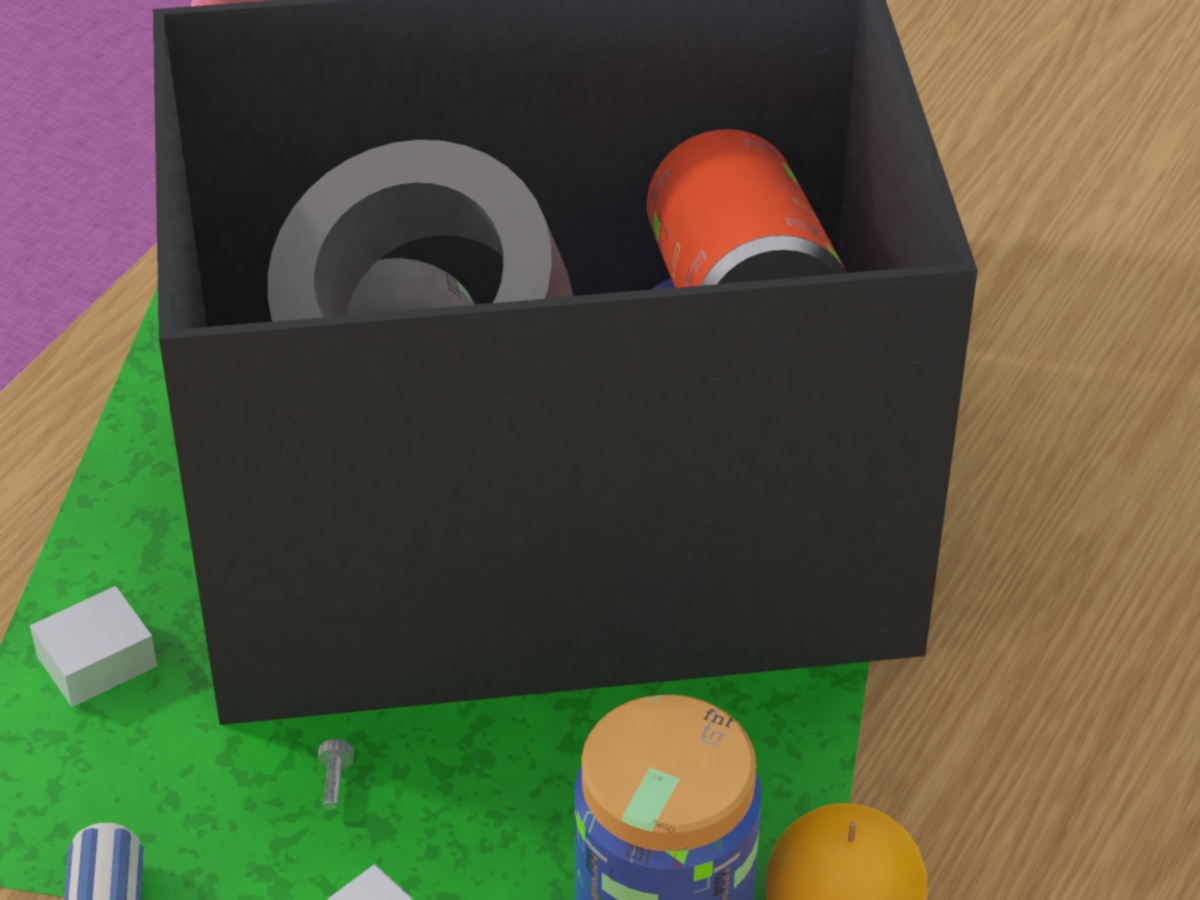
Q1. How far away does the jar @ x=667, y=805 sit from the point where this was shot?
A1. The distance between the lens and the jar @ x=667, y=805 is 96.1 cm.

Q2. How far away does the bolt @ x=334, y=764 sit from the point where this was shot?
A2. The distance between the lens and the bolt @ x=334, y=764 is 109.4 cm.

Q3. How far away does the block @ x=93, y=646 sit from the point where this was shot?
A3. The distance between the lens and the block @ x=93, y=646 is 112.4 cm.

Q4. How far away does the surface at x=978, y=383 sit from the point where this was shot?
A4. The distance between the lens and the surface at x=978, y=383 is 126.6 cm.

